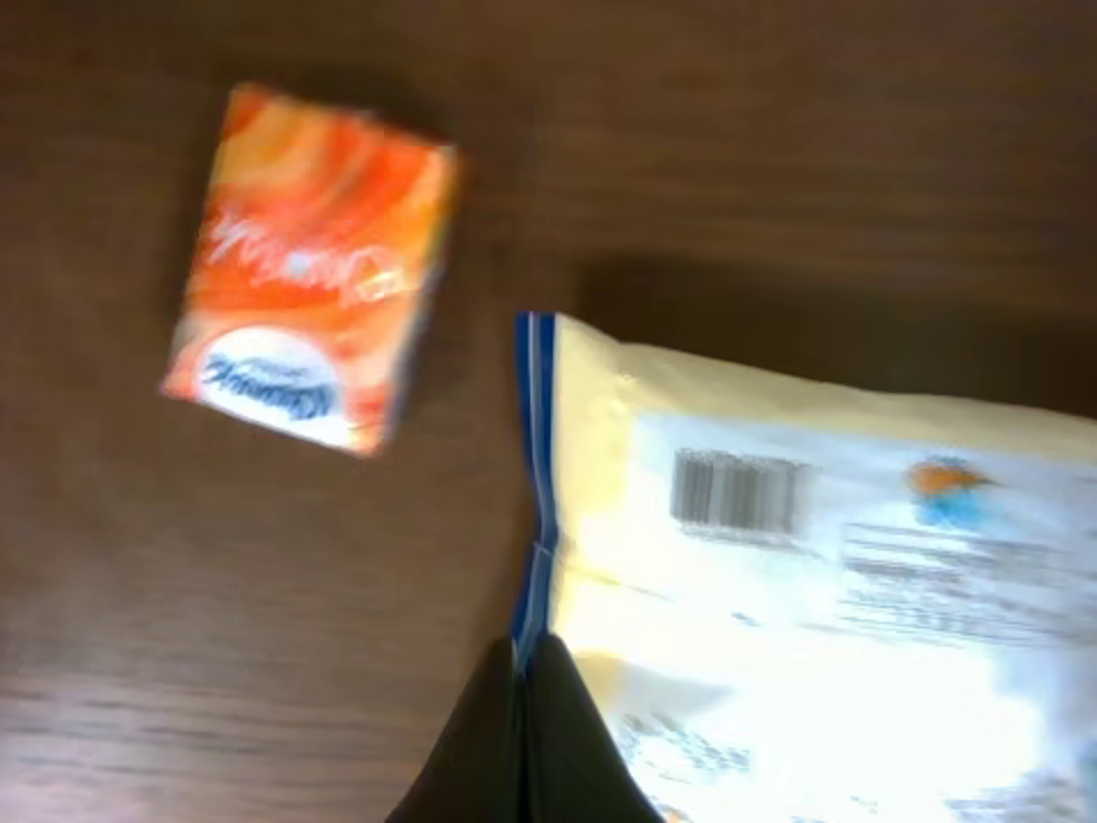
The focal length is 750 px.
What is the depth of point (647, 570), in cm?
17.9
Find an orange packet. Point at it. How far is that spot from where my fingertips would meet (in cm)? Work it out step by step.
Where the fingertips would meet: pixel (524, 675), depth ≈ 9.5 cm
Orange packet: pixel (314, 273), depth ≈ 16.3 cm
Ahead = object depth − fingertip depth = 16.3 − 9.5 = 6.8 cm
Right of the fingertips ≈ -4.7 cm
Down from the fingertips ≈ -6.4 cm
Total distance = √(ahead² + right² + down²) = √(6.8² + (-4.7)² + (-6.4)²) = 10.5 cm
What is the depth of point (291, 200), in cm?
16.2
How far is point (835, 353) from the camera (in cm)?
18.4
